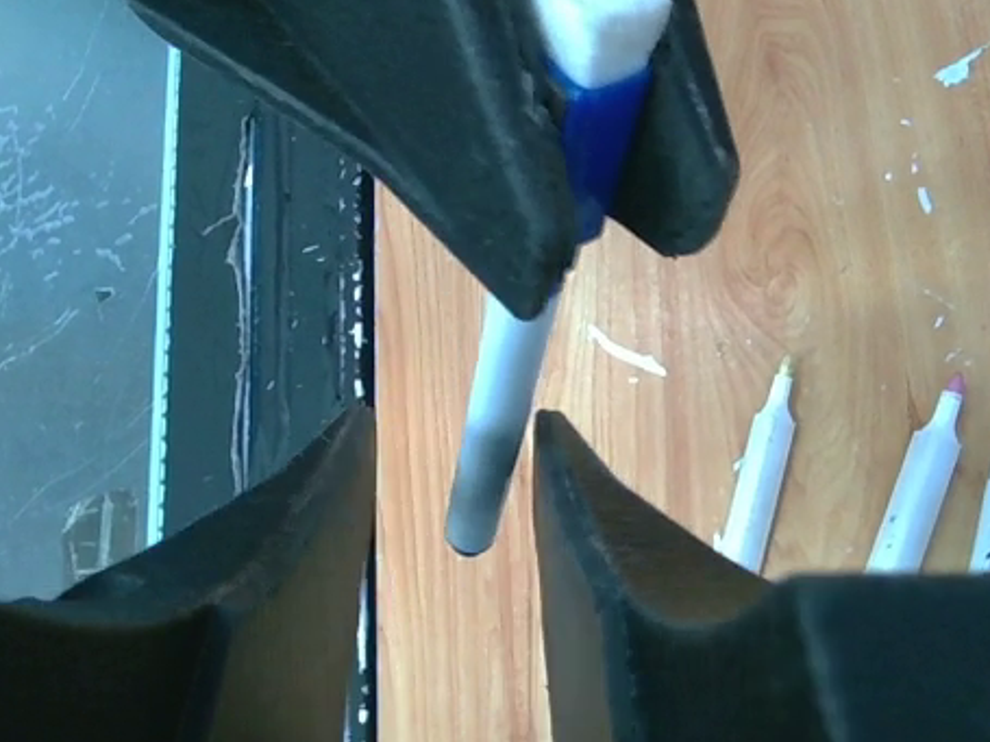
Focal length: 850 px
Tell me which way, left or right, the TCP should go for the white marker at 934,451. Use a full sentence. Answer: For alignment with the white marker at 934,451, the direction of travel is right.
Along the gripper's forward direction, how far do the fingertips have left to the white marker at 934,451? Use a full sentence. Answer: Ignoring sideways offset, the white marker at 934,451 is ahead of the fingertips along the approach axis by 5 cm.
